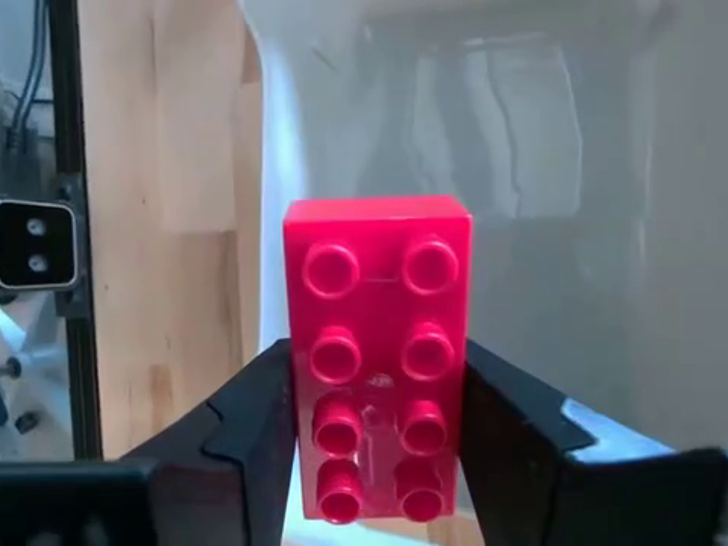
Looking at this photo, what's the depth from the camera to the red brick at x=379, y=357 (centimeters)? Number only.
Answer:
9.0
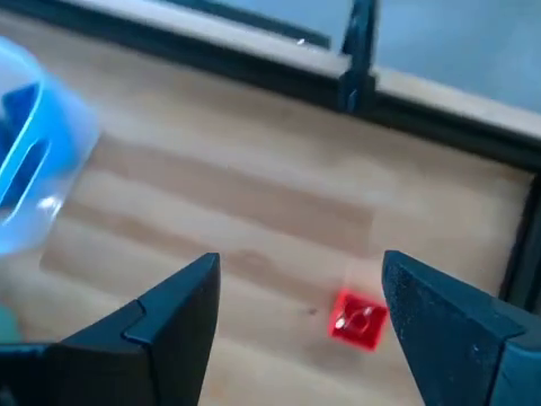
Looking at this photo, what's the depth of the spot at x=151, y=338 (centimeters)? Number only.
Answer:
6.0
